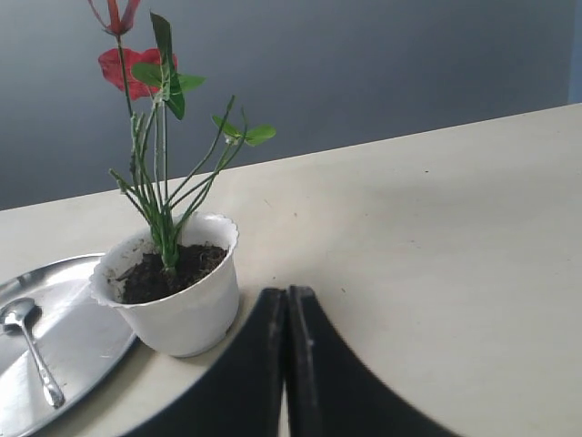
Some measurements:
Say which is more distant from the camera: the surface at (556, 401) or the surface at (52, 137).
Answer:
the surface at (52, 137)
Find the depth of the surface at (406, 141).
Answer:
approximately 65.5 centimetres
I need to know: is the surface at (327, 249) over 40 centimetres from the camera?
Answer:
yes
What distance is the surface at (163, 345) from the camera at?
Answer:
approximately 36.1 centimetres
What's the z-distance of the surface at (122, 24) from the camera?
Answer:
approximately 38.6 centimetres
is the surface at (248, 385) closer than 12 centimetres to the camera
Answer:
yes
need distance the surface at (327, 249) to the surface at (122, 24)
Answer:
approximately 28.7 centimetres
